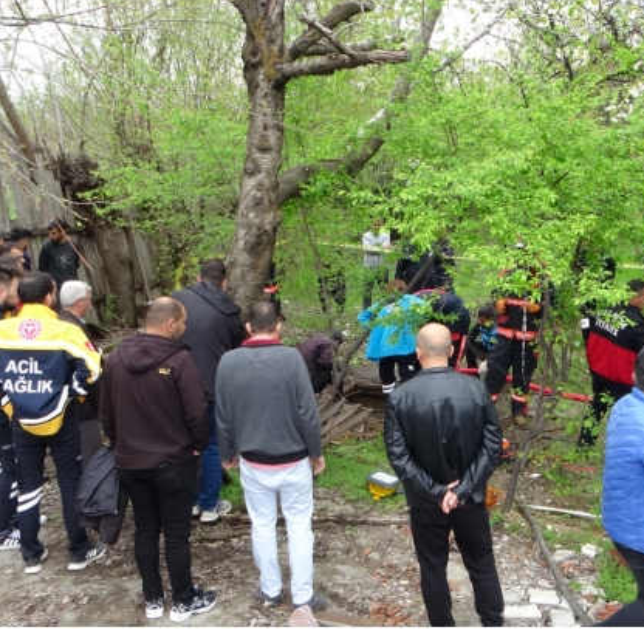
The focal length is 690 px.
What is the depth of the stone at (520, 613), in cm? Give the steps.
Opposite edges: (503, 612), (542, 613)
Physical size ≈ 21.3 cm
Size in pixels = √((542 - 503)² + (613 - 612)²) = 39 px
Depth = focal length × physical size / size in pixels = 690 × 21.3 / 39 = 376.8 cm
